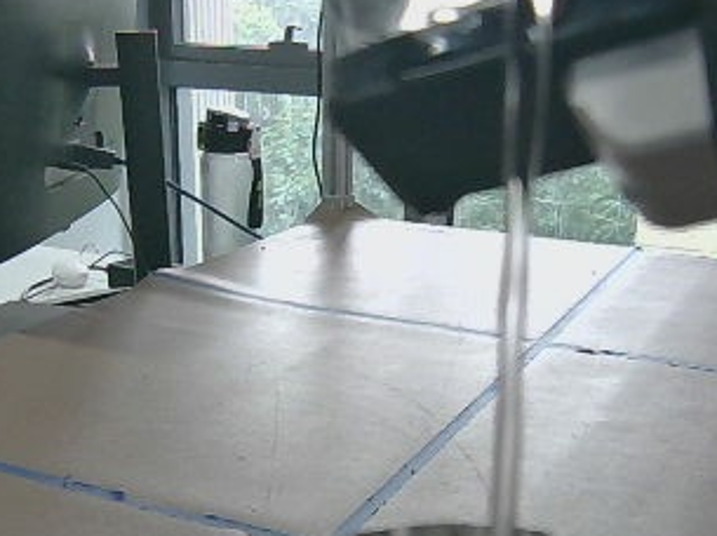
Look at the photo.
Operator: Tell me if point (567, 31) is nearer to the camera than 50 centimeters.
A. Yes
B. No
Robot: A
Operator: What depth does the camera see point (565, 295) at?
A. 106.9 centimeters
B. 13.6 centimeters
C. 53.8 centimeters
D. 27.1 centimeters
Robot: A
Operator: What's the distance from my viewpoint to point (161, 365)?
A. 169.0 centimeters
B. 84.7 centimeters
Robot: B
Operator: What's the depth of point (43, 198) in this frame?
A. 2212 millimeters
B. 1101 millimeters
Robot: B
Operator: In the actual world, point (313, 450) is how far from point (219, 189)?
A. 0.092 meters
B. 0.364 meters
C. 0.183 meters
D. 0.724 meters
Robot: D
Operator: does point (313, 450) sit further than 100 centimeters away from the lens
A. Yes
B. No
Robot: B
